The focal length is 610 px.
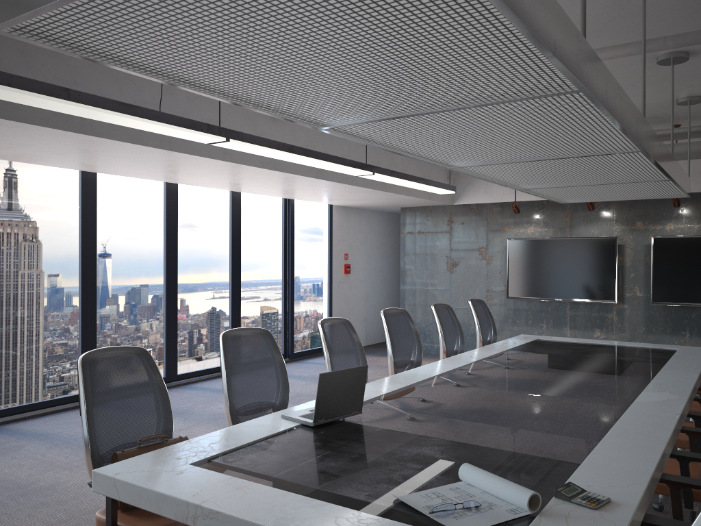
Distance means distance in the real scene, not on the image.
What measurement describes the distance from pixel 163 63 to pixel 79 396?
158 cm

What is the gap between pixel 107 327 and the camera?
22.8 ft

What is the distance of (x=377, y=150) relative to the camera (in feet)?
26.6

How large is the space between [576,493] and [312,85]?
72.9 inches

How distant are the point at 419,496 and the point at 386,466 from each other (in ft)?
1.12

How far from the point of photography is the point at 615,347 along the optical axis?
6.02m

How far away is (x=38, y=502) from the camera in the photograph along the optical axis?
4.01 metres

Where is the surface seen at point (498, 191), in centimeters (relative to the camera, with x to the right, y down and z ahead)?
(237, -115, 974)

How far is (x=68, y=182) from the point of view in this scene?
21.4ft

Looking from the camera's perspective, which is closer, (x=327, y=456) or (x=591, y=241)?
(x=327, y=456)

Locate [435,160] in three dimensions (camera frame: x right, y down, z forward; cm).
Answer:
(60, -73, 432)

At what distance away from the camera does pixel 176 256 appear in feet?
25.4

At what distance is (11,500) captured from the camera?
404 cm

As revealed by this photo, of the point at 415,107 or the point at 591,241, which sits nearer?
the point at 415,107

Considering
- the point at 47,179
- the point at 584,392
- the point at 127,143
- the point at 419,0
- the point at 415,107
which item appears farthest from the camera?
the point at 47,179

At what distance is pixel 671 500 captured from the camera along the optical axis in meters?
2.69

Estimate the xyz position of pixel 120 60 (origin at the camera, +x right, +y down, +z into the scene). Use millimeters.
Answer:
(-820, -722, 2168)

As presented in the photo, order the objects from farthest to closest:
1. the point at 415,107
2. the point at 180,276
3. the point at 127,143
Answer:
the point at 180,276 → the point at 127,143 → the point at 415,107

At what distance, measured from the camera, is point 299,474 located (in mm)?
2423

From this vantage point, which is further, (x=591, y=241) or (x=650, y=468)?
(x=591, y=241)

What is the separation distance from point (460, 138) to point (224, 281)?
5576 mm

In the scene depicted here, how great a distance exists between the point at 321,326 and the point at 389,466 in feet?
6.47

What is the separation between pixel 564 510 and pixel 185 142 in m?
4.40
